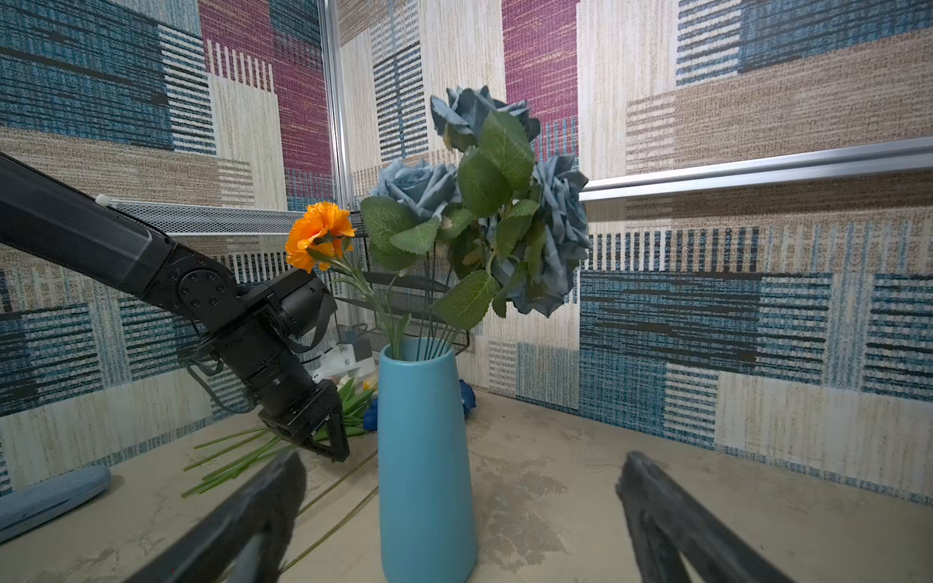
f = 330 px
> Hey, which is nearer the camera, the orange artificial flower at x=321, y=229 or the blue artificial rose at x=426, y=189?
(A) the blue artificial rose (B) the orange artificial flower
(A) the blue artificial rose
